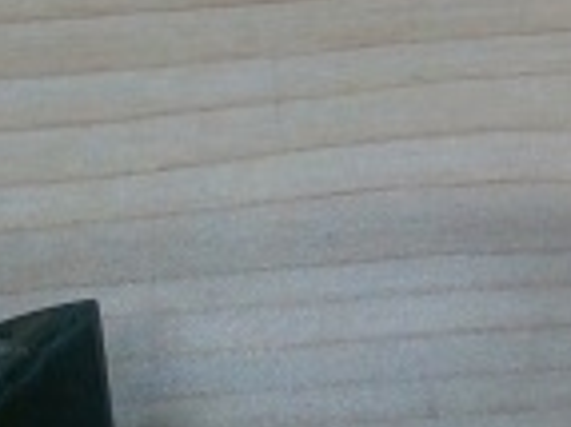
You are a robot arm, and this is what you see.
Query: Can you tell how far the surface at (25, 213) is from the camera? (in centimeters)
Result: Depth: 12 centimeters.
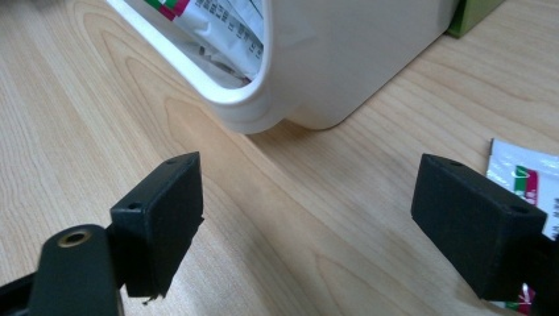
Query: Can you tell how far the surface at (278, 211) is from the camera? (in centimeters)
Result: Depth: 13 centimeters.
